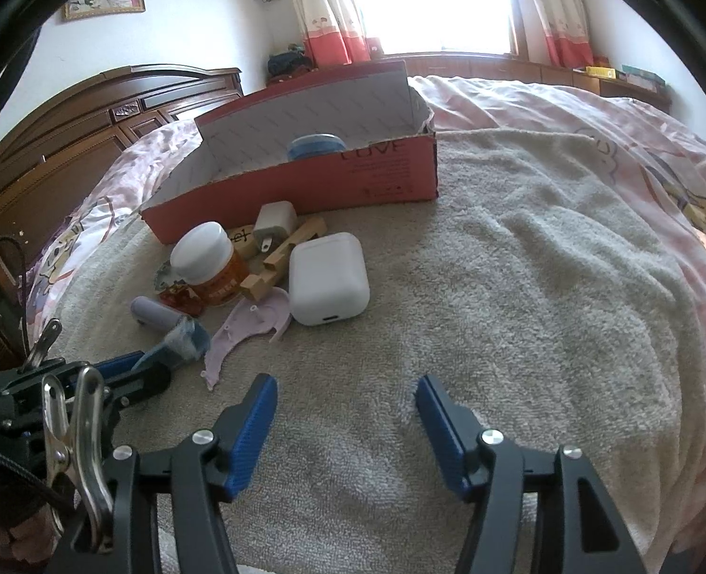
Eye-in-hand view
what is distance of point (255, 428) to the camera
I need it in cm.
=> Approx. 8.3 centimetres.
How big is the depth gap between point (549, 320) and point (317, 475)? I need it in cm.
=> Approx. 2.1 centimetres.
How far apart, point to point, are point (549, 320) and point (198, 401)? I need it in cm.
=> Approx. 19.1 centimetres.
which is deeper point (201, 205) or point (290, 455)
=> Point (201, 205).
